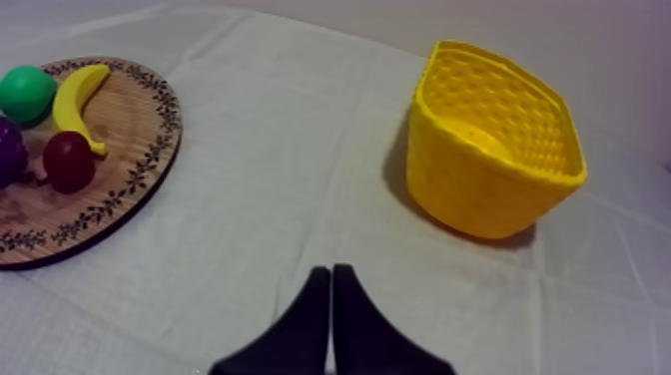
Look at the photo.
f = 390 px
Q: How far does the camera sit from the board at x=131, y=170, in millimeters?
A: 303 mm
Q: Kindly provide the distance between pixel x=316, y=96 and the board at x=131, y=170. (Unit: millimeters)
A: 234 mm
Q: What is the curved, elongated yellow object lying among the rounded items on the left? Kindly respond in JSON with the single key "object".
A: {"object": "banana"}
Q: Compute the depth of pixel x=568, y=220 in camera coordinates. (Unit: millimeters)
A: 417 mm
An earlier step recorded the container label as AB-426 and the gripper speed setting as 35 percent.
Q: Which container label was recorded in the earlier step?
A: The label was AB-426.
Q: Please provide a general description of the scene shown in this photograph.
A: A round wooden plate with a dark patterned border rests on the left side of a surface covered with a pale cloth, and it holds several pieces of what appears to be toy fruit. A yellow basket stands on the right side of the same surface. The dark tips of a gripper are visible at the bottom of the view.
